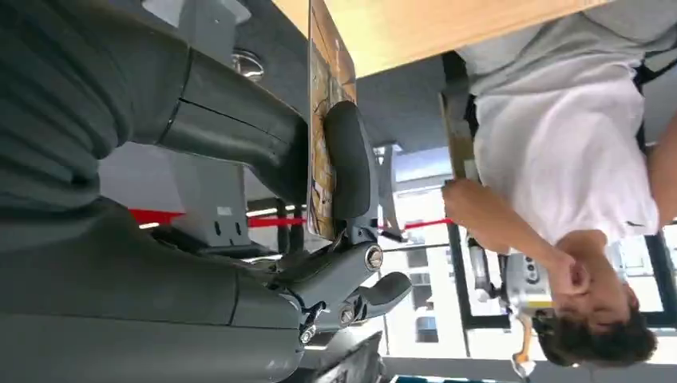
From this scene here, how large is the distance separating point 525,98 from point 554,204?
0.262m

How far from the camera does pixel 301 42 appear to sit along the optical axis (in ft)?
5.867

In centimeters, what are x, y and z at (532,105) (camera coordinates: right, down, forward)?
(45.8, -20.9, 81.3)

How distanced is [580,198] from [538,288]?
39.94 inches

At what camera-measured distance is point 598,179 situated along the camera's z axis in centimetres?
77.9

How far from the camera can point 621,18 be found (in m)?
0.710

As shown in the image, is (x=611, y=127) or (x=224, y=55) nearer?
(x=611, y=127)

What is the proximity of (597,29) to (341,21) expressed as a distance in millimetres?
636

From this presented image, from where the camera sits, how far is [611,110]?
770 mm

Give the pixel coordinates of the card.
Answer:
(321, 120)

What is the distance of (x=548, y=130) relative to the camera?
2.633 feet

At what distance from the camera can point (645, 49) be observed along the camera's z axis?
747mm

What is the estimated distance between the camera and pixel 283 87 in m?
2.215

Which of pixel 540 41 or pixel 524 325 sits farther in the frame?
pixel 524 325

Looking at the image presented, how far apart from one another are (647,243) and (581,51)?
530.2 cm

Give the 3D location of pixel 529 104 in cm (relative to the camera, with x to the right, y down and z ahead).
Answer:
(45.4, -21.4, 81.6)

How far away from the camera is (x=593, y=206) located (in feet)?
2.575
